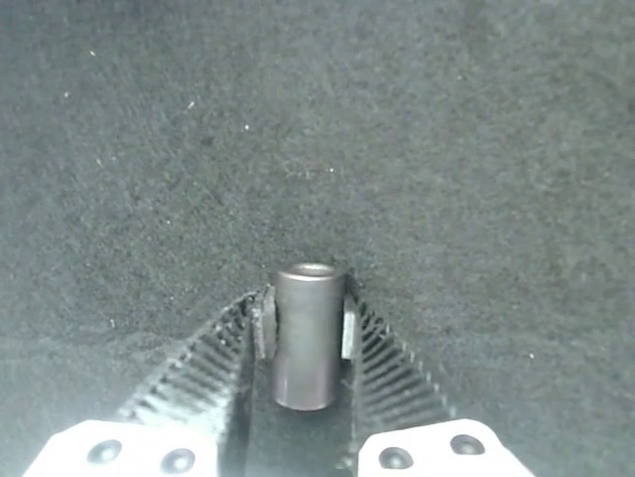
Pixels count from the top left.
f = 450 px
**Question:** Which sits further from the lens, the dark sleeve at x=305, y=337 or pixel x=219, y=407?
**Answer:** the dark sleeve at x=305, y=337

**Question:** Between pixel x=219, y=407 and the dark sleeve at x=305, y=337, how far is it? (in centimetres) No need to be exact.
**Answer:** roughly 4cm

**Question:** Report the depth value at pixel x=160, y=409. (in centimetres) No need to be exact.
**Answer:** roughly 9cm

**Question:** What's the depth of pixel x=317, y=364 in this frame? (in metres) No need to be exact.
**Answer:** roughly 0.13m

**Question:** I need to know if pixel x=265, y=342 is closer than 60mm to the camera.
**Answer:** nope

